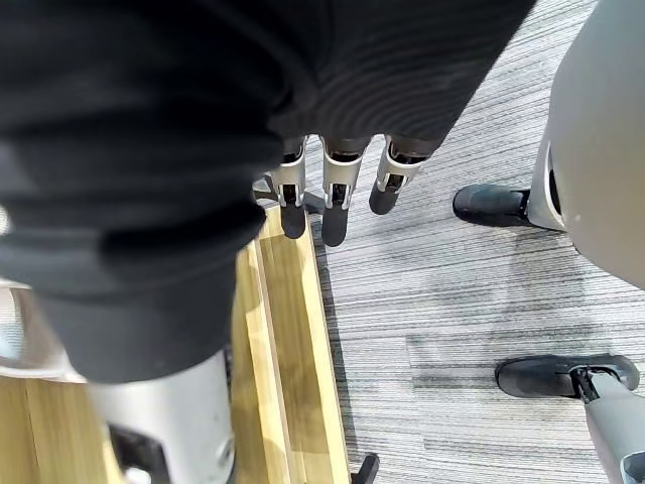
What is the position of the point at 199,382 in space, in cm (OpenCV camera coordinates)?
(-2.2, 2.4, 5.7)

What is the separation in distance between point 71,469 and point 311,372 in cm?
34.8

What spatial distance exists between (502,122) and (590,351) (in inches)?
15.36

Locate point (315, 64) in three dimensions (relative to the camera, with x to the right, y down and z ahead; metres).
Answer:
(0.000, -0.035, 0.056)

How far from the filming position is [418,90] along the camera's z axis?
0.222 ft

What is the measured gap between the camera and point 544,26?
0.478m

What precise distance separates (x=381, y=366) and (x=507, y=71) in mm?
569

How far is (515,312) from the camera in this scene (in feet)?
1.656

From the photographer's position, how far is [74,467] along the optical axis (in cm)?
29.4

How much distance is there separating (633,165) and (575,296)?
1.479 ft

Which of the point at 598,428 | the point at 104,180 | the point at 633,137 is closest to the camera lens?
the point at 104,180

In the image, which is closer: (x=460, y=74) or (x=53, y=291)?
(x=53, y=291)

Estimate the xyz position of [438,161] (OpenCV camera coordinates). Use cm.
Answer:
(22.6, -16.7, 54.9)

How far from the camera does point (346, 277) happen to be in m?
0.629

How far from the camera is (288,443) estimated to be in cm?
40.3

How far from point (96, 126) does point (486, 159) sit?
0.596 metres

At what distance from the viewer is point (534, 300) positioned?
49.3cm

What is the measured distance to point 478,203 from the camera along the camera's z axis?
1.648 feet

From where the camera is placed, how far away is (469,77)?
0.066 metres

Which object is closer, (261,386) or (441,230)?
(261,386)

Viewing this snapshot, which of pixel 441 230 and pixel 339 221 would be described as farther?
pixel 441 230

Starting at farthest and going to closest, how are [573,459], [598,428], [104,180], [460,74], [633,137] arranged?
[573,459] → [598,428] → [633,137] → [460,74] → [104,180]
